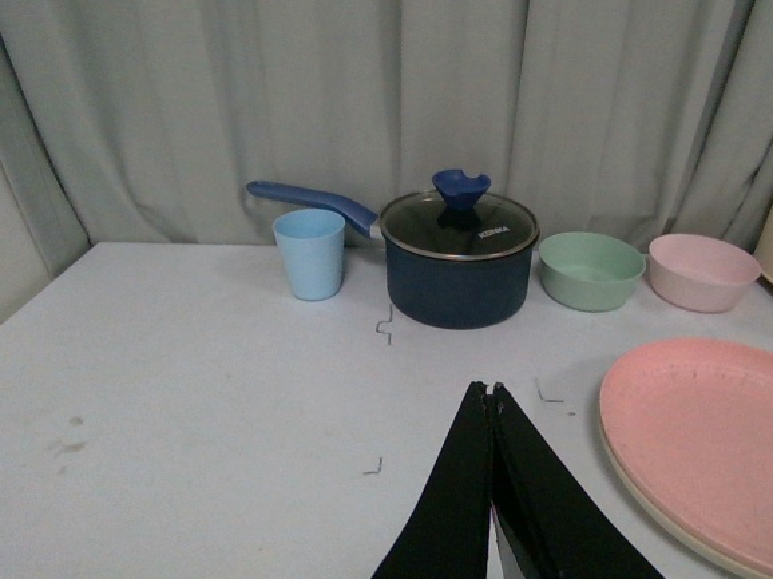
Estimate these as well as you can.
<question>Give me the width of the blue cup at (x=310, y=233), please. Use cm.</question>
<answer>Somewhere near 6.5 cm.</answer>
